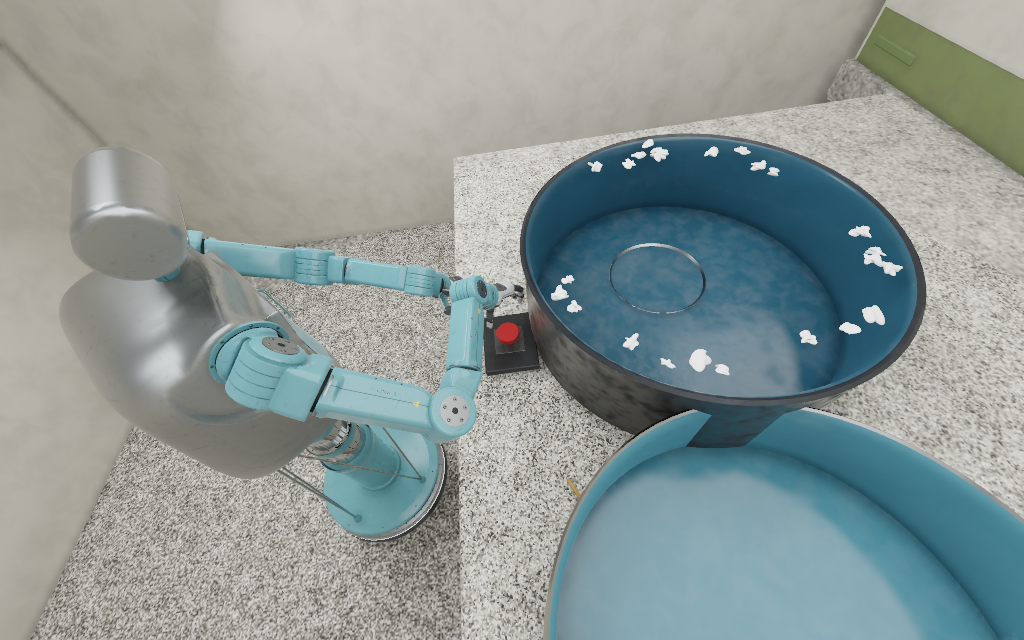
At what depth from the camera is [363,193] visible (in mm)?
2466

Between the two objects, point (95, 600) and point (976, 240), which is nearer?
point (976, 240)

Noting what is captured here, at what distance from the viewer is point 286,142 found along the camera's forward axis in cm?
216.2

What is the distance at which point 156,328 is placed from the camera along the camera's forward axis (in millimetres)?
589

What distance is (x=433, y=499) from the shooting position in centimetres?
147.7

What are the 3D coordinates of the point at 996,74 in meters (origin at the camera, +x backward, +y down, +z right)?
(-1.443, -0.902, 1.779)

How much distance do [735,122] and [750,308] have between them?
108.7 centimetres

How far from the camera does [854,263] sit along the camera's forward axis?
1.074 metres

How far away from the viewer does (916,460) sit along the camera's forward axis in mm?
724

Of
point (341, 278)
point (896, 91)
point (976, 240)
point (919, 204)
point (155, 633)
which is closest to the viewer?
point (341, 278)

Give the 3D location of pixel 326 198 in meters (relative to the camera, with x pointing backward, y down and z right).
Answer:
(-2.469, -0.764, -1.166)

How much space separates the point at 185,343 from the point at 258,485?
1552mm

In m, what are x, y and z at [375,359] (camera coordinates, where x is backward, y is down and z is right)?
(-2.118, 0.213, -0.736)

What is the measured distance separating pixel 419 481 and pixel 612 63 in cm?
215.3

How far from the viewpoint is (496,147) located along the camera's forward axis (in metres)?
2.304

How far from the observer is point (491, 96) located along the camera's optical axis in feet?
6.792

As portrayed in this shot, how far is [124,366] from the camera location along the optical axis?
56.1cm

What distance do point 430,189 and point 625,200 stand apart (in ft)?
4.770

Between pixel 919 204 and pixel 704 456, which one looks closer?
pixel 704 456

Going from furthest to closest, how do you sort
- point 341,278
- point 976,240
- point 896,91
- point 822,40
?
point 822,40, point 896,91, point 976,240, point 341,278

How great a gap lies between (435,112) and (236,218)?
4.904ft

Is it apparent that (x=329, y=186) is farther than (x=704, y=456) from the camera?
Yes

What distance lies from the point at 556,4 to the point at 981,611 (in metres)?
2.337
